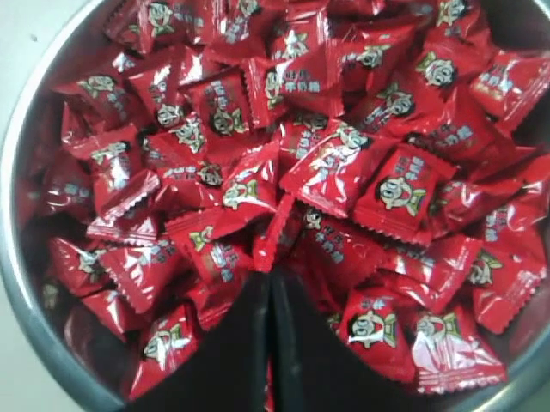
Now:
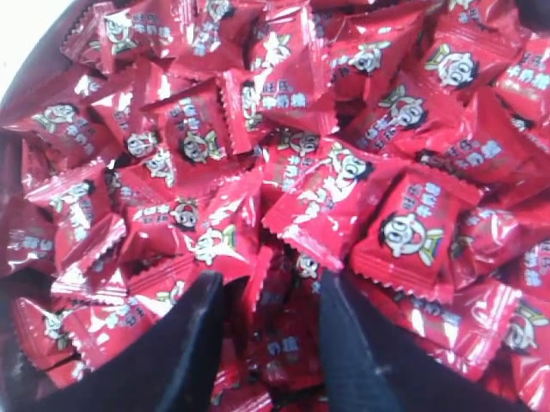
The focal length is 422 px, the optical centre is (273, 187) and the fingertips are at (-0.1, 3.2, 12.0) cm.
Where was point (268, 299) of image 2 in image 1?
[284, 240]
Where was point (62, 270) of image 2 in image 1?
[101, 213]
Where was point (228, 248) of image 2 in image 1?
[251, 196]
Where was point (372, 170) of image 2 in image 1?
[372, 142]
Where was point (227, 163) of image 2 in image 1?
[248, 137]
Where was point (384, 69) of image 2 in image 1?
[383, 67]
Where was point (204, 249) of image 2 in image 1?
[230, 198]
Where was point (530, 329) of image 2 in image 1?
[488, 270]
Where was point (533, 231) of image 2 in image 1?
[493, 197]
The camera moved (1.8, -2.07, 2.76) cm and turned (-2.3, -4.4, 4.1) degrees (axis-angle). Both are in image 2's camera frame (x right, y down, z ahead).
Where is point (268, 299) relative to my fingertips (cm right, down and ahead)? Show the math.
Same point in image 1: (284, 240)
Lens distortion: small
Corrected for the turn = (284, 240) rotated by (2.3, 4.4, -4.1) degrees = (320, 221)
Disparity in y = 221 − 299 = -78 px
Pixels from centre = 221 − 187 = 34 px
Depth = (focal length × move down − pixels from centre × move ahead) / disparity = (422 × (-2.07) − 34 × 2.76) / (-78) = (-873.54 − 93.84) / (-78) = -967.38 / (-78) = 12.4 cm
Right of the camera = (x − centre x) × depth / focal length = (268 − 273) × 12.4 / 422 = -0.1 cm
Down from the camera = (y − centre y) × depth / focal length = (299 − 187) × 12.4 / 422 = 3.3 cm
Offset = (right, down, depth) − fingertips = (-0.1, 3.3, 12.4) − (-0.1, 3.2, 12.0) = (0.0, 0.1, 0.4) cm
Between the fingers? yes
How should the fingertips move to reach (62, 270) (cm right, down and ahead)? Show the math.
Same point in image 1: (101, 213)
Lens distortion: small
Corrected for the turn = (101, 213) rotated by (2.3, 4.4, -4.1) degrees = (140, 206)
Disparity in x = 140 − 62 = 78 px
Pixels from centre = 140 − 273 = -133 px
Depth = (focal length × move right − pixels from centre × move ahead) / disparity = (422 × 1.8 − (-133) × 2.76) / 78 = (759.6 − (-367.08)) / 78 = 1126.68 / 78 = 14.4 cm
Right of the camera = (x − centre x) × depth / focal length = (62 − 273) × 14.4 / 422 = -7.2 cm
Down from the camera = (y − centre y) × depth / focal length = (270 − 187) × 14.4 / 422 = 2.8 cm
Offset = (right, down, depth) − fingertips = (-7.2, 2.8, 14.4) − (-0.1, 3.2, 12.0) = (-7.1, -0.4, 2.4) cm
Between the fingers? no
